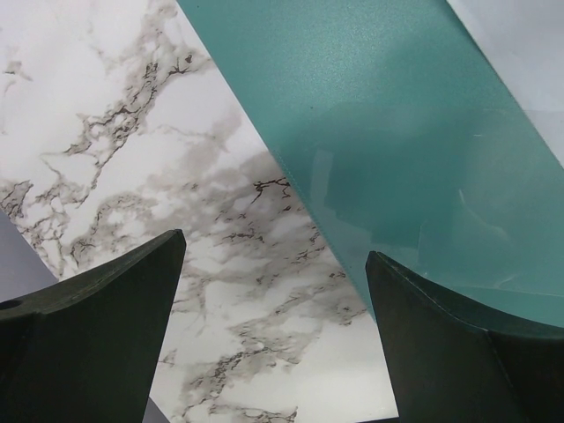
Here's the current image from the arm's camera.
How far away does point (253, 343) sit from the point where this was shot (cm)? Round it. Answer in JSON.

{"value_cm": 21}

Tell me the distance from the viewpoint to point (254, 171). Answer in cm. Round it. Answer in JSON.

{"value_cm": 17}

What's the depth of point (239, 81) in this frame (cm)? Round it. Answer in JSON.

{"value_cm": 15}

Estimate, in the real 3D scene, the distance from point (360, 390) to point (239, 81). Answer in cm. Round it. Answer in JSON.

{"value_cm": 18}

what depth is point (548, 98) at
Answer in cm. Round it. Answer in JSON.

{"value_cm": 12}

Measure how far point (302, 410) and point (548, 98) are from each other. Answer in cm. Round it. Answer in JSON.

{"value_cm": 21}

